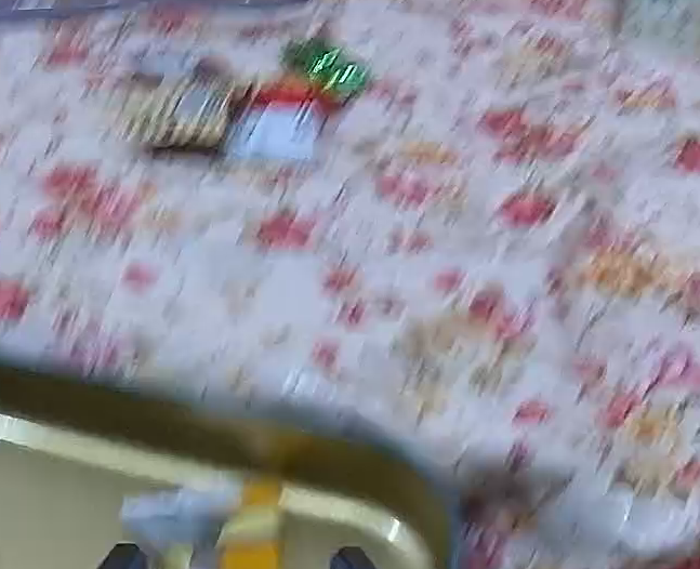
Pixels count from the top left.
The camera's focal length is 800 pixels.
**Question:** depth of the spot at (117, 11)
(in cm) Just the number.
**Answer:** 50.0

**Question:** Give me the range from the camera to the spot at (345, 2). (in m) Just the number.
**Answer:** 0.523

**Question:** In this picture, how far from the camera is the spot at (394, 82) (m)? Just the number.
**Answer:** 0.458

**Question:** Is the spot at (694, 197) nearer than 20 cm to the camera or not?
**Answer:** no

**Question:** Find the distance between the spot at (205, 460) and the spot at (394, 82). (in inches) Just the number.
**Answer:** 10.5

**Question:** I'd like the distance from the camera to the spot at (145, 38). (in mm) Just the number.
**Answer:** 491

